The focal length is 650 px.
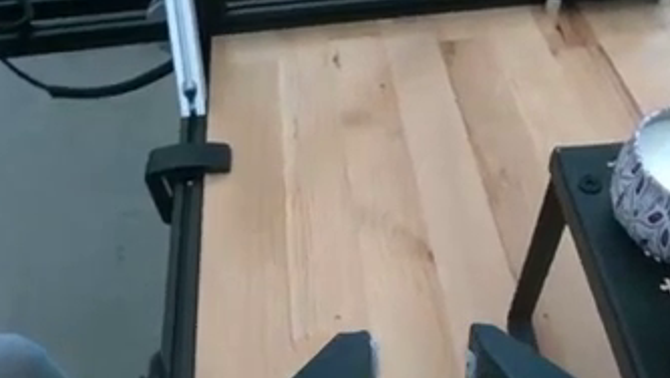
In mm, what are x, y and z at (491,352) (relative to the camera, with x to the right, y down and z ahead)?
(23, 24, 91)

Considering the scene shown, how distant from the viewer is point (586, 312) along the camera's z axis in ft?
1.238

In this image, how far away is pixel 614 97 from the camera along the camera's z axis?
514 millimetres

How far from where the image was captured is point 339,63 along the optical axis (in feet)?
1.867

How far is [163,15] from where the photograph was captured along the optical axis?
1.983 ft

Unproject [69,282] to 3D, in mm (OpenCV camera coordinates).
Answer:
(-533, 190, 1324)

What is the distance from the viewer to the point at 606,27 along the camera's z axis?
1.908 feet

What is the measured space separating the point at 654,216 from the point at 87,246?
1.331m

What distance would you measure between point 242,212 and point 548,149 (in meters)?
0.226

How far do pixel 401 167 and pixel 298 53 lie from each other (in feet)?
0.552

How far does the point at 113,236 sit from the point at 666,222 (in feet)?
4.336

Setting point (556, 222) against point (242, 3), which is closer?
point (556, 222)

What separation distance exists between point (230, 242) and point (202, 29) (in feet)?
0.776

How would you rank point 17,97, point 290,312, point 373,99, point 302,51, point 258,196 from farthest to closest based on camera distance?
point 17,97, point 302,51, point 373,99, point 258,196, point 290,312

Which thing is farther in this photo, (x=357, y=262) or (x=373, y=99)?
(x=373, y=99)

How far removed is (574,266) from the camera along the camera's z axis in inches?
15.81

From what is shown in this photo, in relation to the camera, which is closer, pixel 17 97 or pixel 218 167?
pixel 218 167

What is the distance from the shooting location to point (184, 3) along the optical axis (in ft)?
1.758

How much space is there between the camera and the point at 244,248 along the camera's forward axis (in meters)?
0.433

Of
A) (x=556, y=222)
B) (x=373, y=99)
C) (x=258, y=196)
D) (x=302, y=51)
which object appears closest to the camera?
(x=556, y=222)

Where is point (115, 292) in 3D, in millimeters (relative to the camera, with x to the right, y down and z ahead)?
(-433, 206, 1299)

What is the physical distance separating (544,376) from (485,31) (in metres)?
0.544

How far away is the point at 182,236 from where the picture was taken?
0.438m
